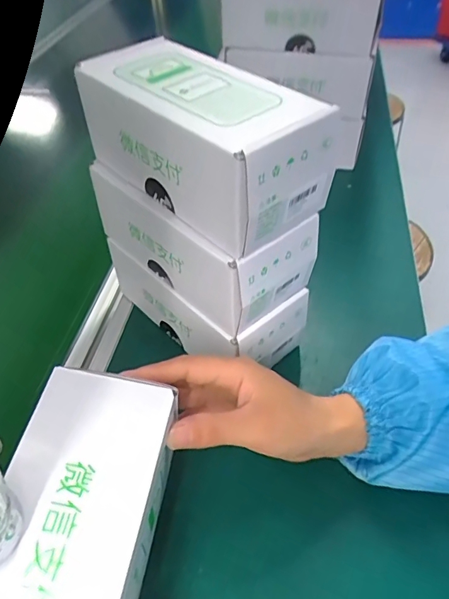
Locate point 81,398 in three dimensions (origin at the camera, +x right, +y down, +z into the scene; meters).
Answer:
(-0.082, 0.057, 0.266)

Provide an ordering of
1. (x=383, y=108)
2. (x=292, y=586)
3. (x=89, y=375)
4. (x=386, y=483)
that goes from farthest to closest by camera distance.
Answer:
(x=383, y=108)
(x=386, y=483)
(x=292, y=586)
(x=89, y=375)

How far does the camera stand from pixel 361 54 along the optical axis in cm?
64.3

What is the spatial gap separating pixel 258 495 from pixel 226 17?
922 mm

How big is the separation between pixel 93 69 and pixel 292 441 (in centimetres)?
29.6

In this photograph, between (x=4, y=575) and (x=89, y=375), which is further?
(x=89, y=375)

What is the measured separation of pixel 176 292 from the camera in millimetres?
390

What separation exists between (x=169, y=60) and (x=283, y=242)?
16.2 cm

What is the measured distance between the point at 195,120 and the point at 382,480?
282 millimetres

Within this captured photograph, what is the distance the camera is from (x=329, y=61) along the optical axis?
733mm

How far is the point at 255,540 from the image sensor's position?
1.068ft

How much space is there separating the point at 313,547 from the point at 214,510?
0.073m

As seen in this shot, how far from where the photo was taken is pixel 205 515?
0.332m

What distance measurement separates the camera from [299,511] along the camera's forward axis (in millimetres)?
336

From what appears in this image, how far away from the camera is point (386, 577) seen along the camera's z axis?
0.311 meters

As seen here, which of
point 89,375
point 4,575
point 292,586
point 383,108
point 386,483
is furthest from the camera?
point 383,108

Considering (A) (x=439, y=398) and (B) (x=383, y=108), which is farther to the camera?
(B) (x=383, y=108)

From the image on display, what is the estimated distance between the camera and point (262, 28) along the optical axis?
0.850 metres

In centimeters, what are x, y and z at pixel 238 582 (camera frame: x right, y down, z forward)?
(0.9, 18.8, 30.8)

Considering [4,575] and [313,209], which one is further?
[313,209]

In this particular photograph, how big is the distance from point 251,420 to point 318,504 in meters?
0.097

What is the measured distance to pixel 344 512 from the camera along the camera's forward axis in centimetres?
33.4

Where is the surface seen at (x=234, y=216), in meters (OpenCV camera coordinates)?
(0.006, -0.051, 0.283)
